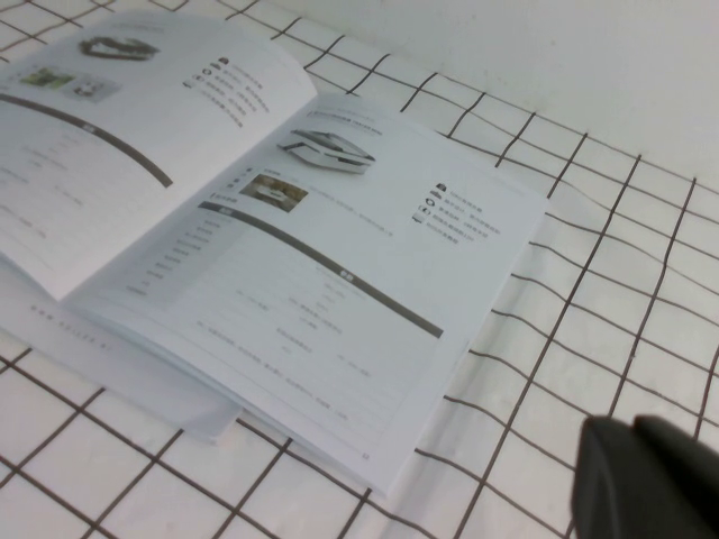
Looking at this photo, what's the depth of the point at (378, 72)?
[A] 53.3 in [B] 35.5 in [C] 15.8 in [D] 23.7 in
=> [D]
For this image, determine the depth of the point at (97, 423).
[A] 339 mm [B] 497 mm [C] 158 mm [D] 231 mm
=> [A]
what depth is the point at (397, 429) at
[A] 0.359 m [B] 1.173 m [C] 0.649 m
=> [A]
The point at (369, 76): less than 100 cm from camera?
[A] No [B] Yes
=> [B]
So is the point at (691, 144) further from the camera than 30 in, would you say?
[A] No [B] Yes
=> [A]
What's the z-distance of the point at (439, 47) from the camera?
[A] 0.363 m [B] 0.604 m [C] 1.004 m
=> [B]
